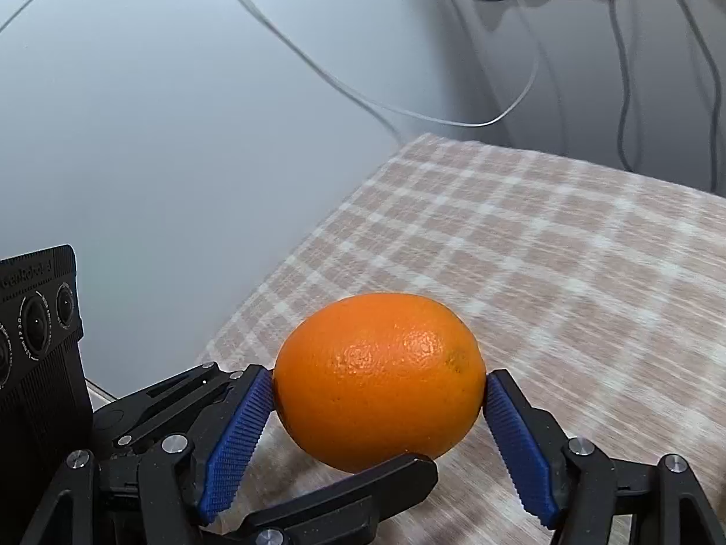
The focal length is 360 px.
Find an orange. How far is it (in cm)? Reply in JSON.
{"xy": [381, 378], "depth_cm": 9.7}
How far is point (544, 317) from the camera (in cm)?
18.4
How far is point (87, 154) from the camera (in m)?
0.220
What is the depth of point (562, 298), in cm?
18.4
